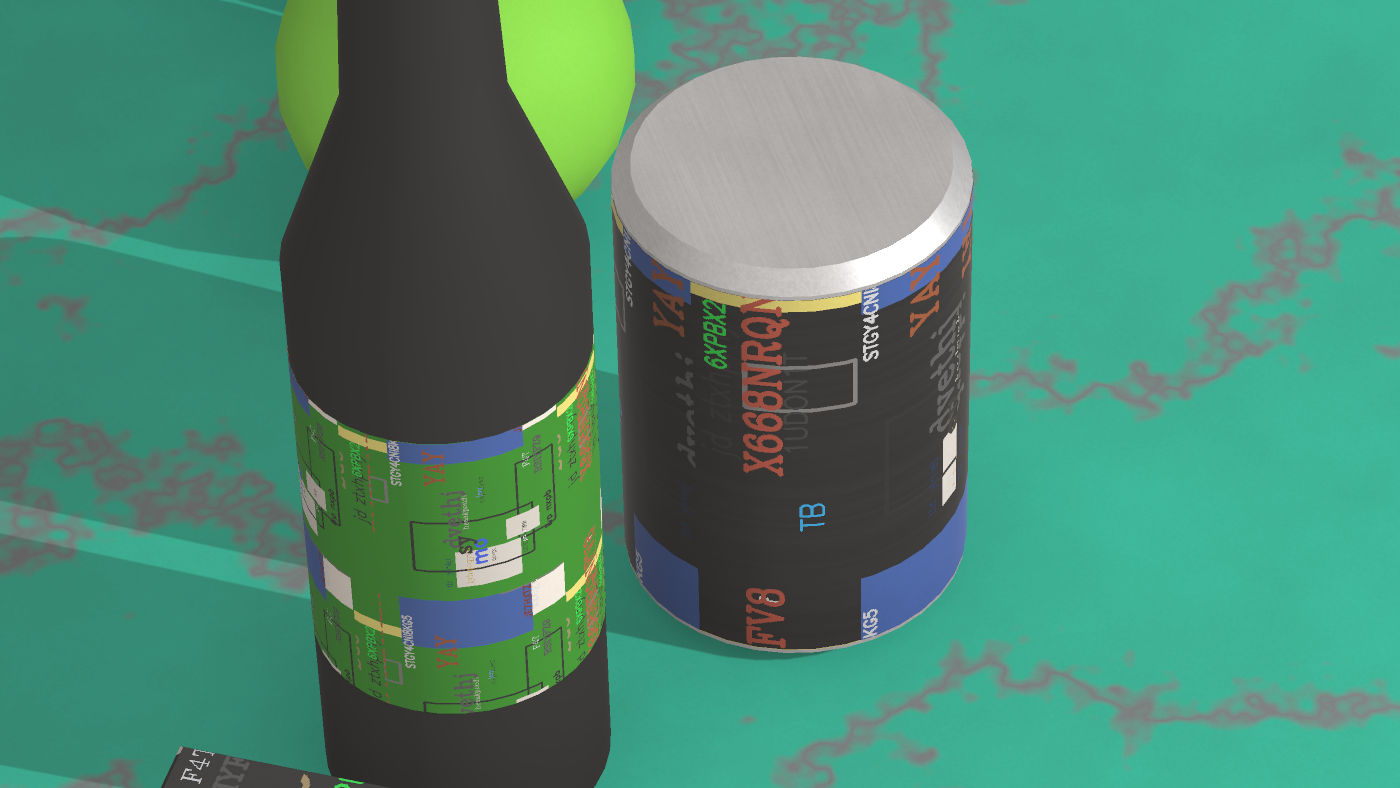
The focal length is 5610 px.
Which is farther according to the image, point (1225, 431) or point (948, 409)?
point (1225, 431)

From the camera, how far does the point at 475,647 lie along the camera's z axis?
1117 mm

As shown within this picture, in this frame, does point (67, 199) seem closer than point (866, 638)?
No

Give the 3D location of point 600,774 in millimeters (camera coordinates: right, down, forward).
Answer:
(-21, 79, 1170)

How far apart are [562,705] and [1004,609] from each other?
11.4 centimetres

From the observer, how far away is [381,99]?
1.039m

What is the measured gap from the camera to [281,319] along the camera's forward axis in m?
1.275

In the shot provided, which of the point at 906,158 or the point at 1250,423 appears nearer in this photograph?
the point at 906,158

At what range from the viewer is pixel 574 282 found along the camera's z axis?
1.075m

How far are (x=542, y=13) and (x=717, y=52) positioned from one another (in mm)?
102

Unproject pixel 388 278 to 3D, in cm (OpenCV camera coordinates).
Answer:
(-5.9, -2.2, 105.7)

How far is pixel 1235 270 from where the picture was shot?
1281 mm

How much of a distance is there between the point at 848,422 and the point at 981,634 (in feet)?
0.248

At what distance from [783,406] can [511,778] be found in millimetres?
94

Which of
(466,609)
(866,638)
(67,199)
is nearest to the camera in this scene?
(466,609)

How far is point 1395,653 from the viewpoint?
119.2 centimetres

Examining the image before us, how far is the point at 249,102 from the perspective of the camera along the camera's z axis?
4.366 feet

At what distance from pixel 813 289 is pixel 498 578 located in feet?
0.282

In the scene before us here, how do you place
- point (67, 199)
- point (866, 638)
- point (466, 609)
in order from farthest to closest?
point (67, 199) > point (866, 638) > point (466, 609)

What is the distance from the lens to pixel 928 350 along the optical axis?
1146 millimetres

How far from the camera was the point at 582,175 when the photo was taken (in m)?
1.268

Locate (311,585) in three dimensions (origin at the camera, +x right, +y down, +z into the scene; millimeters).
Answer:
(-79, 39, 1135)

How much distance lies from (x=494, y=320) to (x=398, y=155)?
0.038 metres
